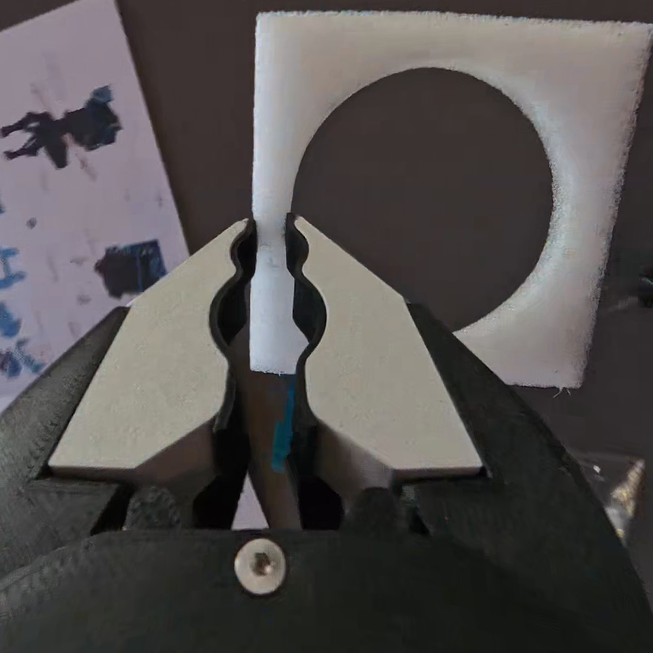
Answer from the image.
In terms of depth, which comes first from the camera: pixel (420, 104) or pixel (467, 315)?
pixel (420, 104)

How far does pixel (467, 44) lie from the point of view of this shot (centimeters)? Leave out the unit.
12.3

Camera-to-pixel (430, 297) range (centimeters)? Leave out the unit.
22.7

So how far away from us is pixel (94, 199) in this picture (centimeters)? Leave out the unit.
22.2

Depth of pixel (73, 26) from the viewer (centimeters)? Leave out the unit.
18.3

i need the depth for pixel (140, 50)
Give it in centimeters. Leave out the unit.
18.6

